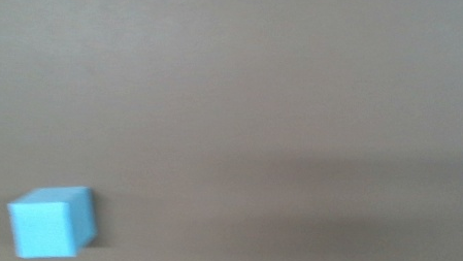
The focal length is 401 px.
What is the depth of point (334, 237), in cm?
45.8
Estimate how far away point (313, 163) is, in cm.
44.3
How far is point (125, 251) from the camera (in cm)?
47.3
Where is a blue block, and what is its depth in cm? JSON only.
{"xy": [53, 222], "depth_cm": 40.1}
